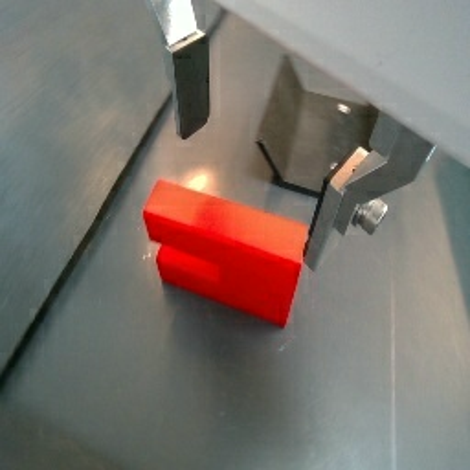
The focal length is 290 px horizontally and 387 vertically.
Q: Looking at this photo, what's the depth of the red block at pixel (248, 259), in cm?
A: The distance between the lens and the red block at pixel (248, 259) is 17.3 centimetres.
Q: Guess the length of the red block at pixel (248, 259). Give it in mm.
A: The longest side of the red block at pixel (248, 259) is approximately 99 millimetres.
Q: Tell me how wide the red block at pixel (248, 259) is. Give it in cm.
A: The width across the red block at pixel (248, 259) works out to 6.5 centimetres.
